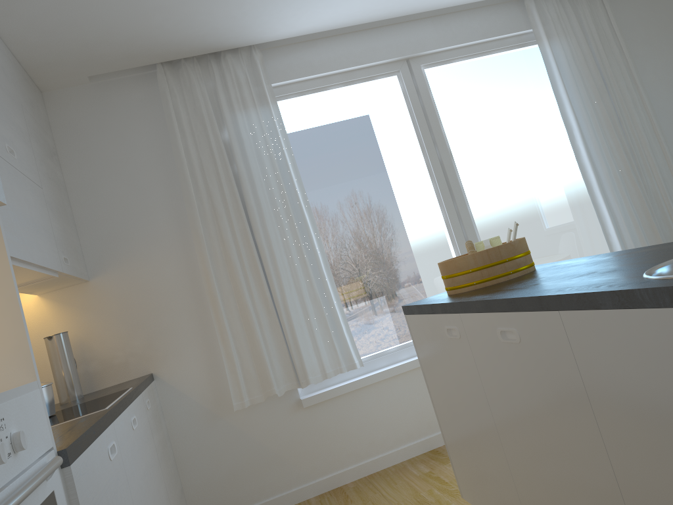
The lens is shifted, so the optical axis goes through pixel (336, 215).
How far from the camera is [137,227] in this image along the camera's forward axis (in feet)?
11.2

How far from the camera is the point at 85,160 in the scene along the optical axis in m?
3.41

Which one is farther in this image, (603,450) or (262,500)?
(262,500)

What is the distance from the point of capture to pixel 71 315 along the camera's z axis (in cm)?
325

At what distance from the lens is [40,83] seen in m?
3.31

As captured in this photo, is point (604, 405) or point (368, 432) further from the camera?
point (368, 432)

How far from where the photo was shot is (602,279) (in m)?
1.44

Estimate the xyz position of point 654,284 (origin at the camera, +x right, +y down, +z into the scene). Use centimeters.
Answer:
(62, 13, 114)

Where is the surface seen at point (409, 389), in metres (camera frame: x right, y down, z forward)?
(0.45, 1.07, 3.57)

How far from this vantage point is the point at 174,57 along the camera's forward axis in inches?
138

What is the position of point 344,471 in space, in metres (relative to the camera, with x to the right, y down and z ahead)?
(0.05, 1.49, 3.40)

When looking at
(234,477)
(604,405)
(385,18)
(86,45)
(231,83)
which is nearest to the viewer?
(604,405)

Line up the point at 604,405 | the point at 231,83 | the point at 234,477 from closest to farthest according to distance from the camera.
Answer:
the point at 604,405 < the point at 234,477 < the point at 231,83

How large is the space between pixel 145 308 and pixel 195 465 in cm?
92

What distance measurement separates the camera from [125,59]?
10.9ft

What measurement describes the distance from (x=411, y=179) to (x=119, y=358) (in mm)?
2116

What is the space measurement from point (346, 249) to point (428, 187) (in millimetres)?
712

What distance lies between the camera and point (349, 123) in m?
3.89

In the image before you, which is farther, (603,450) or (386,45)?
(386,45)

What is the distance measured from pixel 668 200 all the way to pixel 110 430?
3843mm

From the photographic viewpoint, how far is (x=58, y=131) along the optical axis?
3410 mm

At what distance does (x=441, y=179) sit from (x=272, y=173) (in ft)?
3.83

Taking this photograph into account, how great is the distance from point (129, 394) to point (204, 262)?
110 cm
